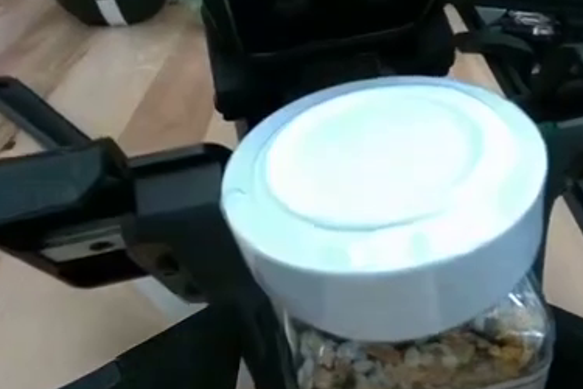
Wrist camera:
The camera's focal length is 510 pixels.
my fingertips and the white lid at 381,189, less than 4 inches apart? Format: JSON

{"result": true}

